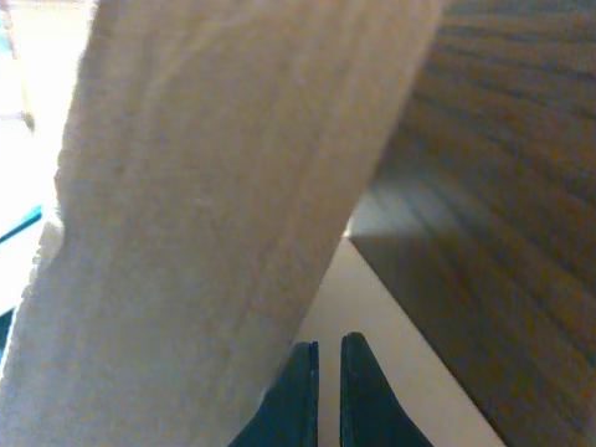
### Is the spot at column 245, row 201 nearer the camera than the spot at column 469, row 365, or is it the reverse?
the spot at column 245, row 201

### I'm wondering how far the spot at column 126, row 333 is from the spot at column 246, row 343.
about 2.7 centimetres

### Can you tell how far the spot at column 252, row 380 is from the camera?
about 10.1 centimetres

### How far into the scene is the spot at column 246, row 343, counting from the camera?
about 9.7 centimetres

